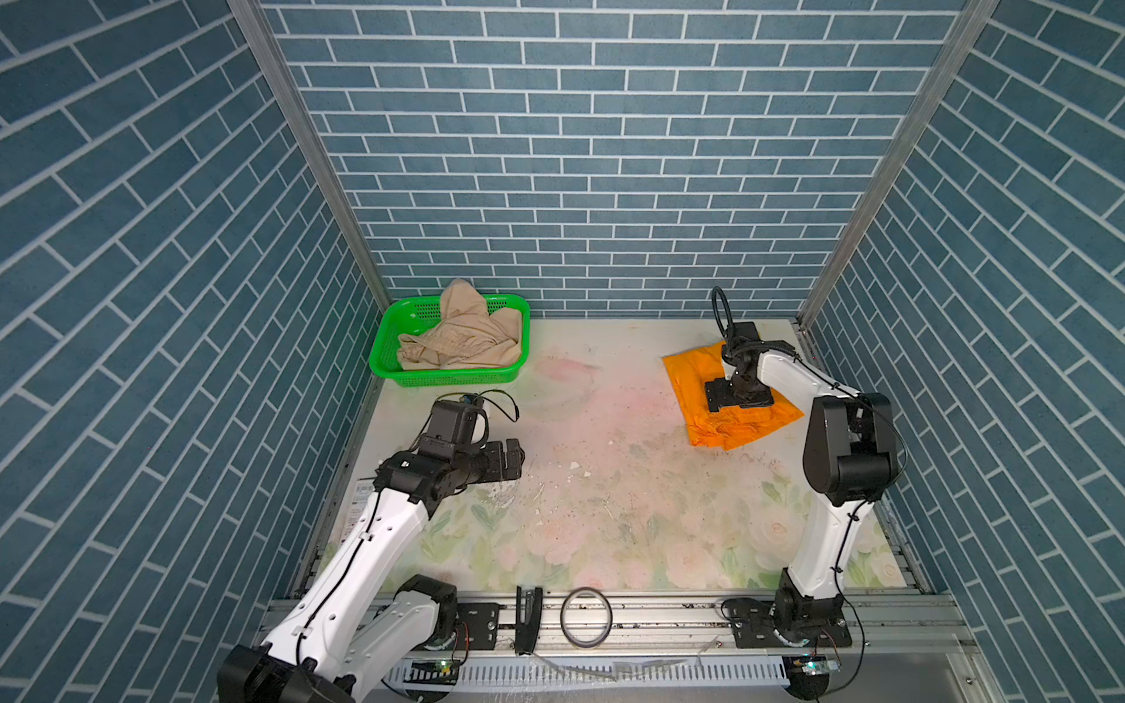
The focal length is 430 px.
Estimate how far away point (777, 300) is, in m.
1.239
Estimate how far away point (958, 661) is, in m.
0.728
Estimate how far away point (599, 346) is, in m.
1.192
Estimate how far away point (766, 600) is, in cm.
77.3
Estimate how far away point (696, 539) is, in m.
0.852
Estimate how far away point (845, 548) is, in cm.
59.9
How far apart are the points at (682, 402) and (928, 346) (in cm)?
49.6
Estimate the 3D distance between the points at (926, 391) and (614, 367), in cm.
66.0
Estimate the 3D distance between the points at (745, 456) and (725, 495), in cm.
11.2
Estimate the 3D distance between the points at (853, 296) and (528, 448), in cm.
88.3
